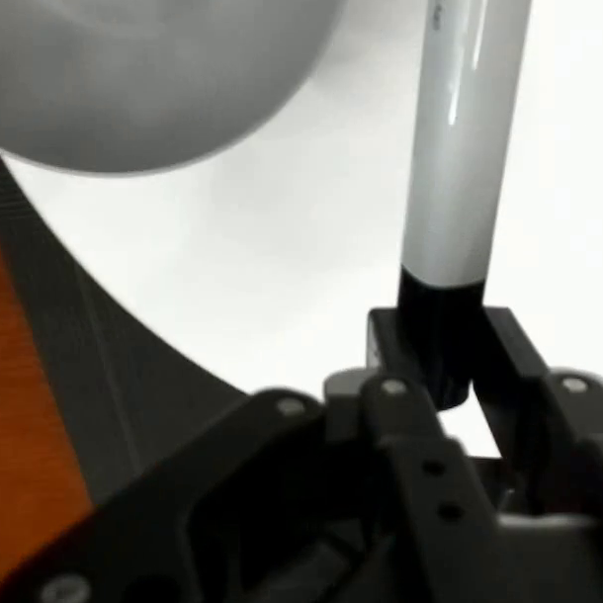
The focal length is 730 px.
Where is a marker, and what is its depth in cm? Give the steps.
Pixel: (475, 98)
Edge pixels: (413, 153), (504, 166)
Apparent size = √((504 − 413)² + (166 − 153)²) = 92 px
Real size ≈ 1.9 cm
Depth = focal length × real size ÷ apparent size = 730 × 1.9 ÷ 92 = 15.1 cm
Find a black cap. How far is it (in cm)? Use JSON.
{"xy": [441, 307], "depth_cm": 15.9}
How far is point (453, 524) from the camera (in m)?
0.086
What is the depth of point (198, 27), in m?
0.297
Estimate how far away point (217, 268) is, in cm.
38.1
